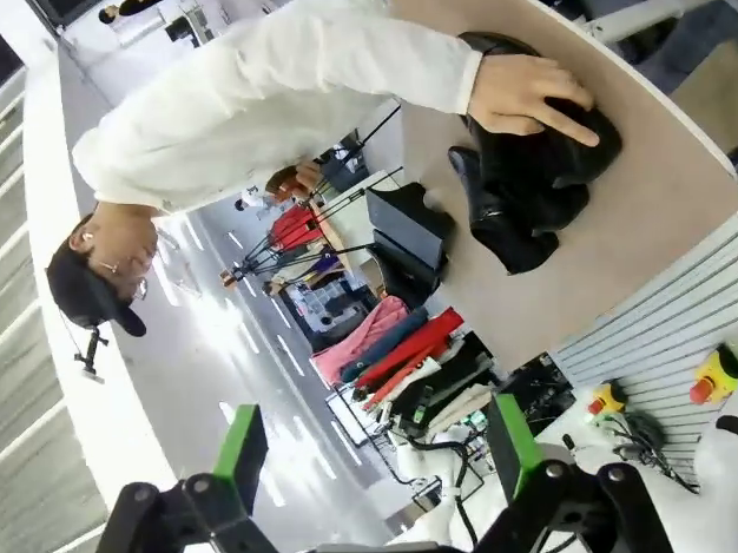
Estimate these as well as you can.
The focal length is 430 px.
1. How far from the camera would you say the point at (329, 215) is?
152.1 inches
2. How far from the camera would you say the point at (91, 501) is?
92.7 inches
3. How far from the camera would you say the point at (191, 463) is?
102.2 inches
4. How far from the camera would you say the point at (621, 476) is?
3.5 inches
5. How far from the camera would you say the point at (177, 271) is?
203.5 inches
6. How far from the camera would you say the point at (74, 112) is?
133.4 inches
